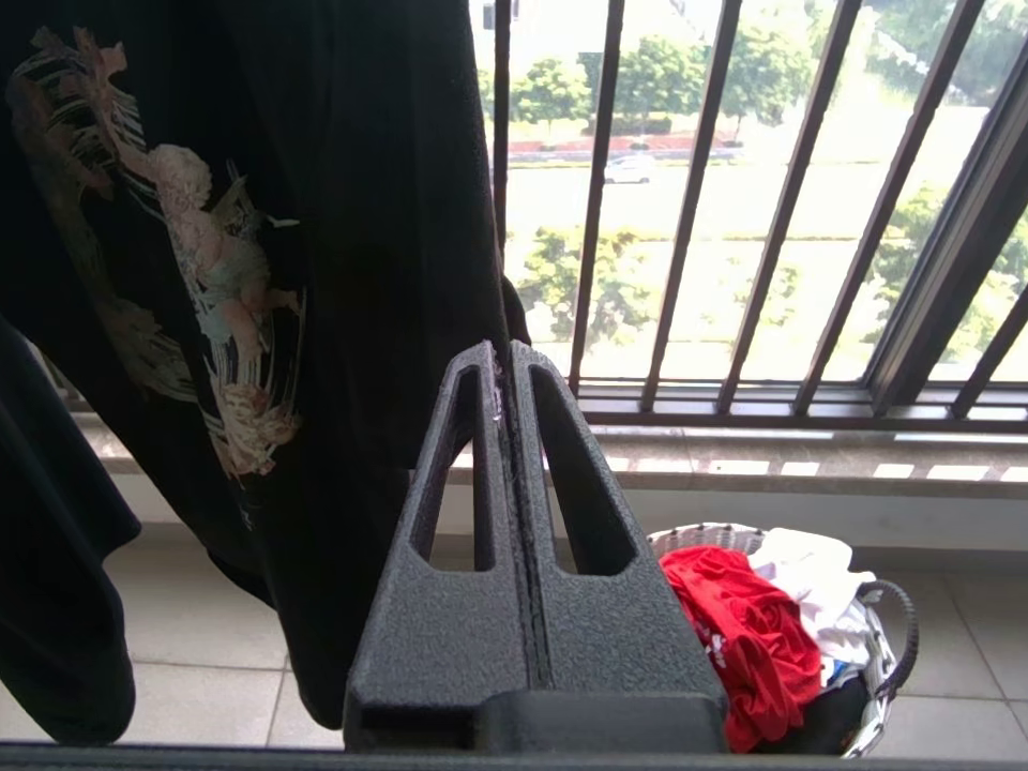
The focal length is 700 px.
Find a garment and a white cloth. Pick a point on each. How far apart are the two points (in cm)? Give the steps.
Garment: pixel (743, 614), depth ≈ 80.2 cm
White cloth: pixel (801, 560), depth ≈ 90.3 cm
Gap in the image plane ≈ 12.6 cm
Depth gap = 90.3 - 80.2 = 10.1 cm
Total distance = √(gap in the image plane² + depth gap²) = √(12.6² + 10.1²) = 16.1 cm
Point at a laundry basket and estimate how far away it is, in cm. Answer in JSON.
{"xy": [887, 673], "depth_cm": 80.5}
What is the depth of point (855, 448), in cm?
114.2
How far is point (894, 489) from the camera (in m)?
1.100
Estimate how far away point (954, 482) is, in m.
1.087
